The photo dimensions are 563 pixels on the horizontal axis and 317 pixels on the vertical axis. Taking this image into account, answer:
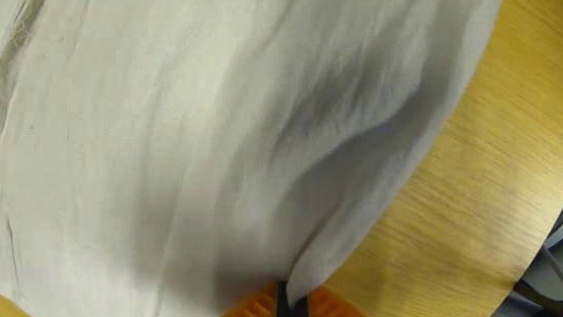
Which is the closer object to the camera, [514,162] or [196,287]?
[514,162]

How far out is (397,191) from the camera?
123 mm

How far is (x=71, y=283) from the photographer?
0.488ft

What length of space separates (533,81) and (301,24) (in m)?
0.106

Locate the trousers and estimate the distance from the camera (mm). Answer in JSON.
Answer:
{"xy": [214, 42], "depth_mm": 128}

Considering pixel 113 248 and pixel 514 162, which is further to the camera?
pixel 113 248

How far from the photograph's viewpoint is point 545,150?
11.1 centimetres

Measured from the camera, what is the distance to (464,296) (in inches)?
4.82

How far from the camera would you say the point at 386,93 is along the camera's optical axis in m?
0.120

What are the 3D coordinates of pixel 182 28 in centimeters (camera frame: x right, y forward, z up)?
(-4.4, 12.9, 6.5)

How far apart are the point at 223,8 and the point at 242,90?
0.043 m

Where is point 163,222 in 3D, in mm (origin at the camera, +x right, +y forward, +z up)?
(-54, 139, -33)

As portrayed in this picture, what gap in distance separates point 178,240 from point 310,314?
68 millimetres

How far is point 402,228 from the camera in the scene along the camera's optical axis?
124mm

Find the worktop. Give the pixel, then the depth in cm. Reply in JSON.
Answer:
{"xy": [511, 114], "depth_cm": 11.2}

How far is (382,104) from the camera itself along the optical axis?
0.121 metres

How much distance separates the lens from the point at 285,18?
12.4cm

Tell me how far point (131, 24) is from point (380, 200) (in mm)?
144
